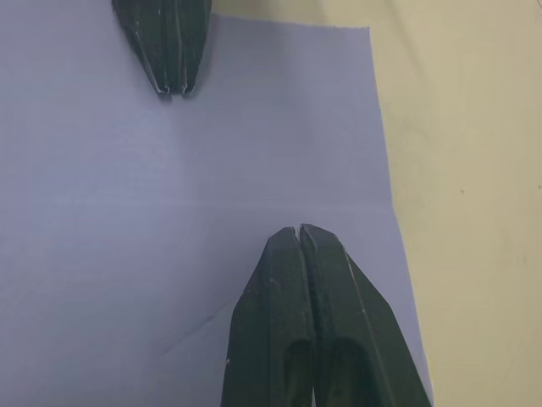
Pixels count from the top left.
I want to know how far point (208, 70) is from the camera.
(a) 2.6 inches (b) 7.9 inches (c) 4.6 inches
c
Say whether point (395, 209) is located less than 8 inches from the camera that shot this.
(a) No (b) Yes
b
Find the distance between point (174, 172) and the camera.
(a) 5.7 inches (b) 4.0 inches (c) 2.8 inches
b
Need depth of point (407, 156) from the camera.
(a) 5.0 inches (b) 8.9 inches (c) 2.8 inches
a
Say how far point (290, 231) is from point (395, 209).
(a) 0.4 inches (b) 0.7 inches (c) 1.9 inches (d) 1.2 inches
c
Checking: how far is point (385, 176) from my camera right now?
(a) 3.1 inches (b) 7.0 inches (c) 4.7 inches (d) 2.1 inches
c
